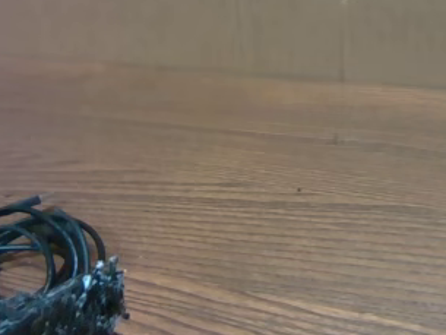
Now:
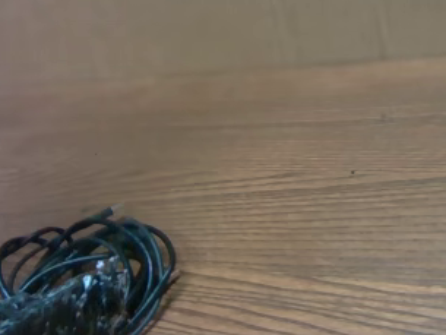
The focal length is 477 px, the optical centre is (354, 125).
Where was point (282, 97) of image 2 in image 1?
[236, 104]
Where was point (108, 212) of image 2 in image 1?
[35, 201]
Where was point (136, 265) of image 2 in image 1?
[60, 261]
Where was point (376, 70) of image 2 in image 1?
[333, 91]
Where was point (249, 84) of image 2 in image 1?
[203, 85]
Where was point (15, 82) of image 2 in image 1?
out of view
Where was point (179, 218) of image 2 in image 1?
[112, 216]
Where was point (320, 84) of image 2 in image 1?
[276, 96]
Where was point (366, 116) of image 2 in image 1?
[318, 135]
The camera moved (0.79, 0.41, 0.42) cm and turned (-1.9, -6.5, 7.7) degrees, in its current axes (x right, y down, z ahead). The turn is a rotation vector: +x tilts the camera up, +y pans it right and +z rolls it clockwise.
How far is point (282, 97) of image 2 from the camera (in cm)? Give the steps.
In image 1: (236, 104)
Lens distortion: small
Without the rotation = (236, 104) rotated by (1.9, 6.5, -7.7) degrees = (289, 101)
Shift in x = 289 − 282 = 7 px, too small to triangulate
Estimated depth ≈ 60.7 cm
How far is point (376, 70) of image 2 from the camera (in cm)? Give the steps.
In image 1: (333, 91)
Lens distortion: small
Without the rotation = (333, 91) rotated by (1.9, 6.5, -7.7) degrees = (382, 75)
Shift in x = 382 − 376 = 6 px, too small to triangulate
Estimated depth ≈ 62.1 cm
